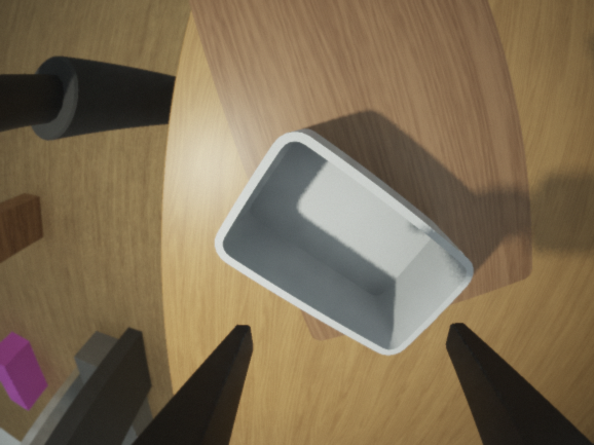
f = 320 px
Tell me how far the end effector's fingertips are from the bin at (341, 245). (in inches) No need to be exact. Format: JSON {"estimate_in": 6}
lateral delta fingertips to the surface at (436, 410)
(in inches) No need to be exact. Format: JSON Positive means right. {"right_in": 6}
With depth held fixed, what translation aligns the gripper with the surface at (386, 411)? (in inches) No need to be exact. Format: JSON Use signs: + is right and down. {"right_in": 3, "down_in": 10}
am i left of the surface at (325, 213)
Format: JSON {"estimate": false}
